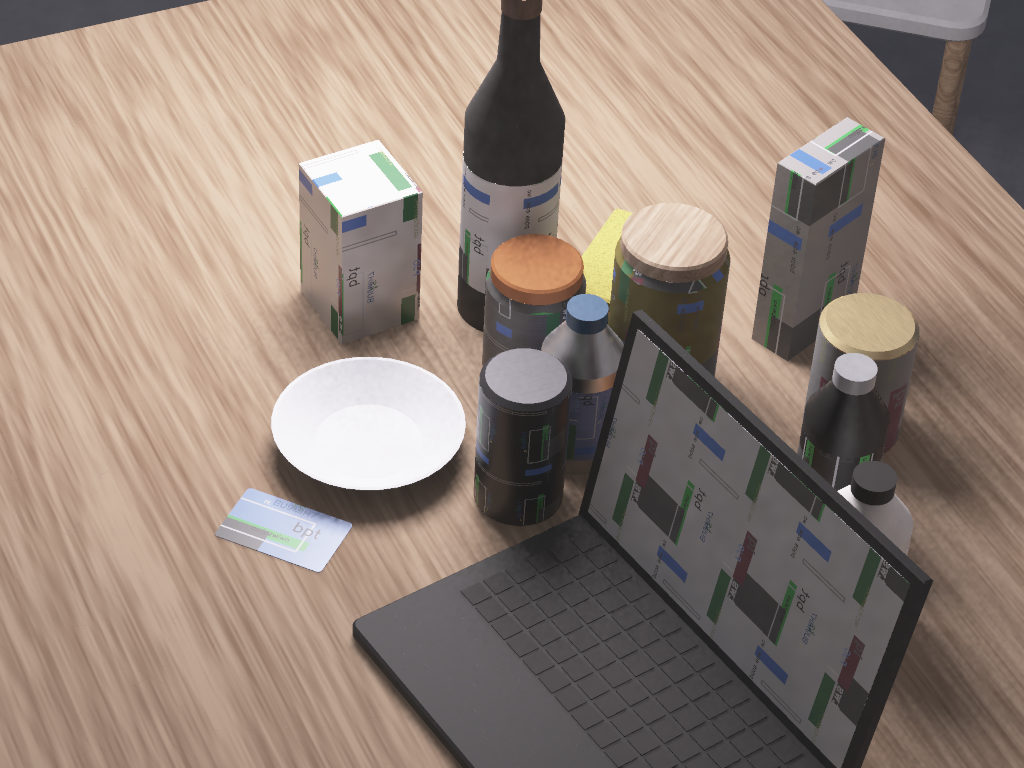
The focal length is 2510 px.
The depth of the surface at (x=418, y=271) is 1.96 m.
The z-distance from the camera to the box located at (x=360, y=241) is 1.91 m.
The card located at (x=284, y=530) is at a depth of 1.82 m.
